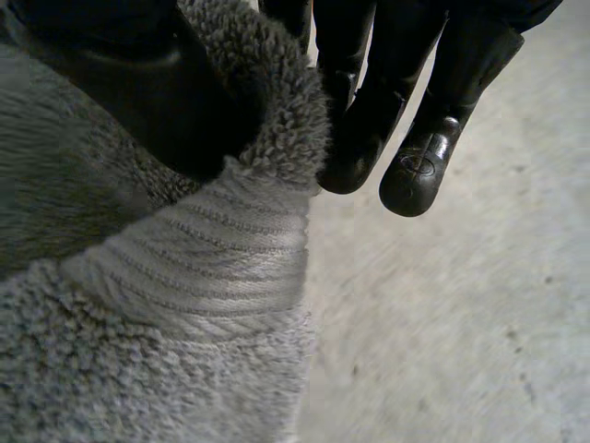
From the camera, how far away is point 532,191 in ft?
2.211

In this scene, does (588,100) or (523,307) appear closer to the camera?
(523,307)

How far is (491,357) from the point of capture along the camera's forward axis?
55.5cm

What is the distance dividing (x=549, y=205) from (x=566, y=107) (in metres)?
0.253

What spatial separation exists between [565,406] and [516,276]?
0.658ft

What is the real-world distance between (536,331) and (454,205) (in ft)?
0.785

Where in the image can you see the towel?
(167,323)

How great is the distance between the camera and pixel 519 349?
0.568m

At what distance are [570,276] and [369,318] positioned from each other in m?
0.380

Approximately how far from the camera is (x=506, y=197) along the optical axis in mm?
660

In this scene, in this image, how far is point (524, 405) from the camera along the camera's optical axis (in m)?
0.538

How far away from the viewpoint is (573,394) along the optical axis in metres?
0.555

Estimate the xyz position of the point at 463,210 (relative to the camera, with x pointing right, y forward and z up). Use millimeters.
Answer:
(302, 637, 13)

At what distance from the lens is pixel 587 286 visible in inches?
24.59

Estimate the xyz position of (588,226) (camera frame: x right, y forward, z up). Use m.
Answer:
(0.551, 0.668, -0.015)

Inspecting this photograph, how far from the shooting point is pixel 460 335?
559 mm
